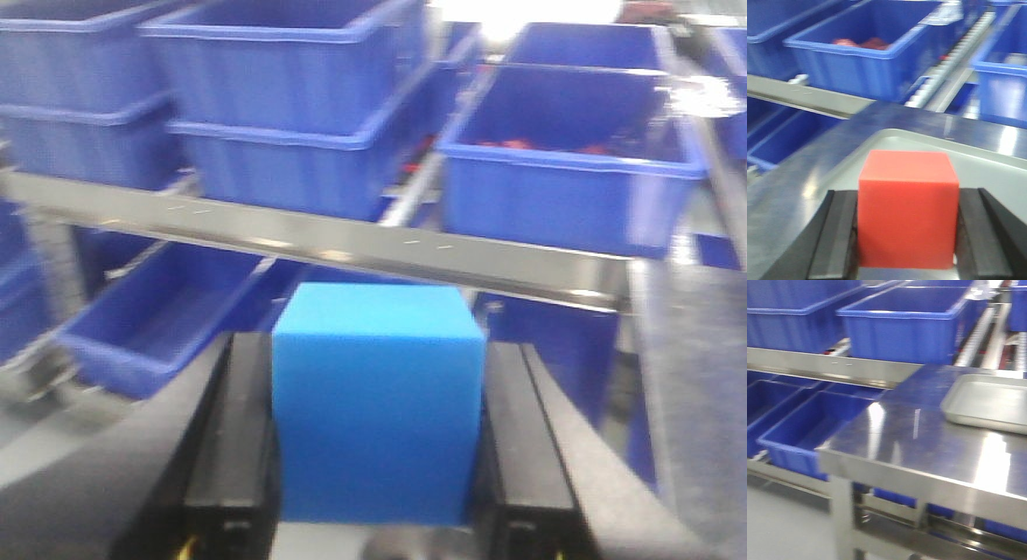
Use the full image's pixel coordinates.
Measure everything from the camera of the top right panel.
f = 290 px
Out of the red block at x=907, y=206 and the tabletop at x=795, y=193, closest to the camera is the red block.
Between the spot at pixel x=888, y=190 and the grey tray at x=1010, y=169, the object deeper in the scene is the grey tray at x=1010, y=169.
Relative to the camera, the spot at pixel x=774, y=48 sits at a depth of 107.1 cm.
